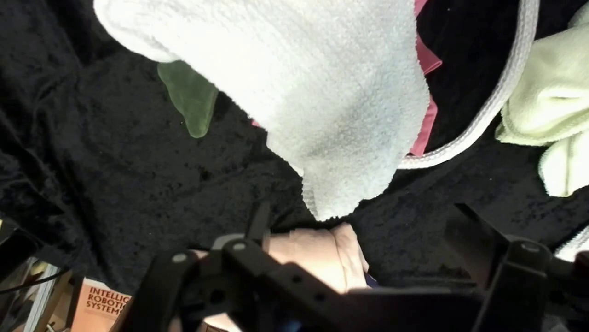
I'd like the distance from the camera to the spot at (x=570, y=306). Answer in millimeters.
112 mm from the camera.

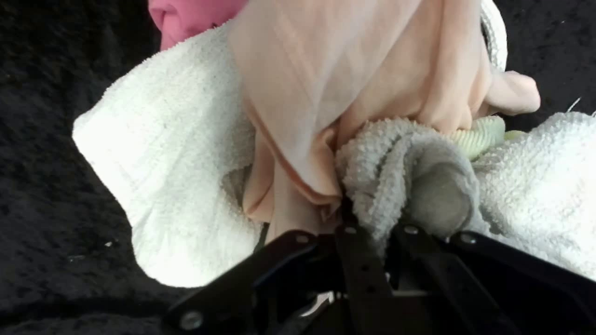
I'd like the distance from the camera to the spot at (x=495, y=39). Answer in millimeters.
264 mm from the camera.

